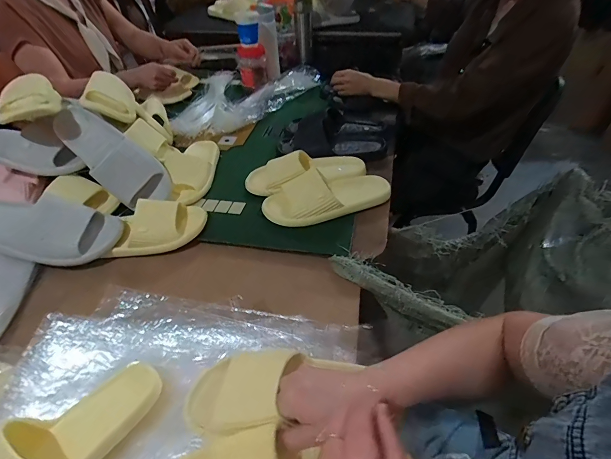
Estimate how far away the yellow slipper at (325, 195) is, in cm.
69.7
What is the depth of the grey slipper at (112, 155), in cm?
71.6
